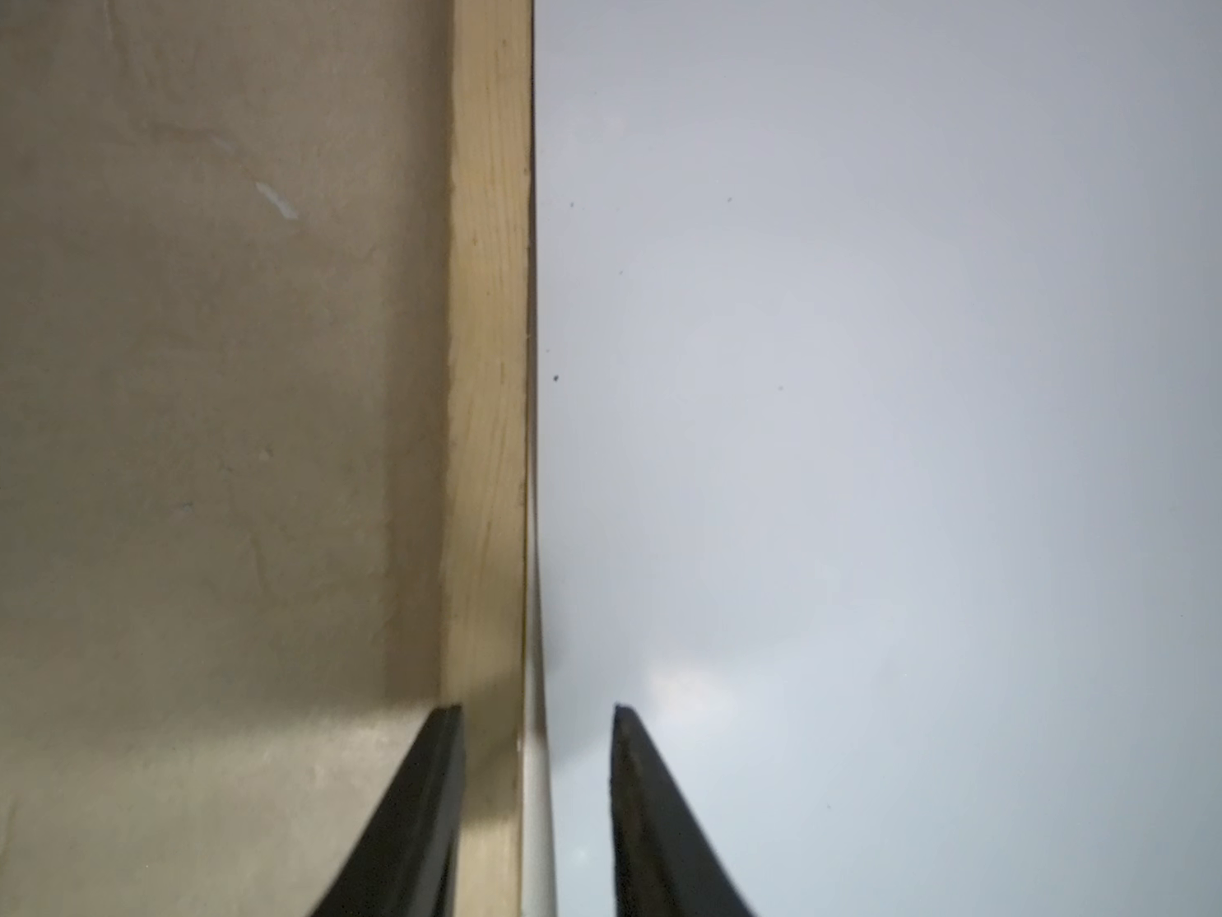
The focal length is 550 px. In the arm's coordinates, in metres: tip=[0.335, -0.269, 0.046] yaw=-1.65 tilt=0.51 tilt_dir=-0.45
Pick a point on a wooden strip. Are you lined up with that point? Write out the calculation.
Wooden strip: pixel (490, 170)
Going straight down, the gripper lands at: (511, 688)
Offset right in the picture ≈ -0.004 m
Offset up in the picture ≈ 0.101 m
Picture right, in the arm's axes = (cos(yaw), sin(yaw)) = (cos(-1.65), sin(-1.65)) = (-0.079, -0.997)
Picture up, in the arm's axes = (-sin(yaw), cos(yaw)) = (0.997, -0.079)
Move = offset right · picture right + offset up · picture up = -0.004 · (-0.079, -0.997) + 0.101 · (0.997, -0.079) = (0.101, -0.004) m
Goal = tip + move = (0.335, -0.269) + (0.101, -0.004) = (0.436, -0.273) m
Length of the move = √(0.101² + (-0.004)²) = 0.101 m
Lined up (within 0.02 m)? 0.101 ≥ 0.02, so no
